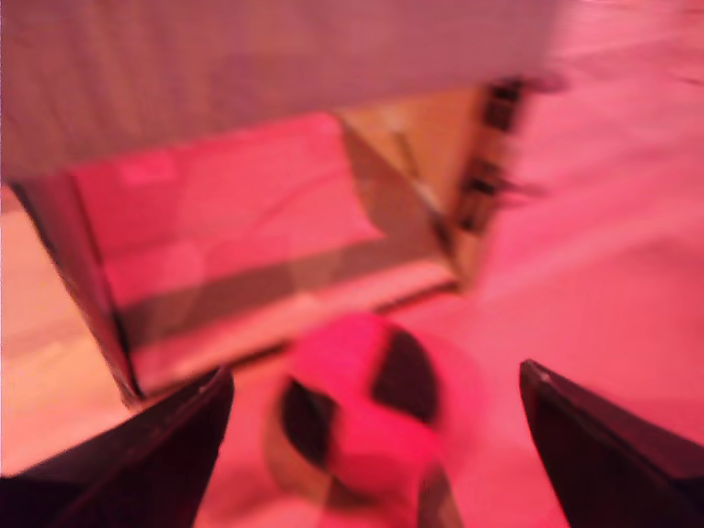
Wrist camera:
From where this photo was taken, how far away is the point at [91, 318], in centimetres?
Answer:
About 13.9 centimetres from the camera.
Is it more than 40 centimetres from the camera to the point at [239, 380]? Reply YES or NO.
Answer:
NO
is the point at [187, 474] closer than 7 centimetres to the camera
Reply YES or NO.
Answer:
NO
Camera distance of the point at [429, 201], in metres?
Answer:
It's 0.245 metres away.
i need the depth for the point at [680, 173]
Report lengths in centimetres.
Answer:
Maybe 29.6 centimetres.
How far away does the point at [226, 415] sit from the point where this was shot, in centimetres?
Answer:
It's about 12.3 centimetres away.
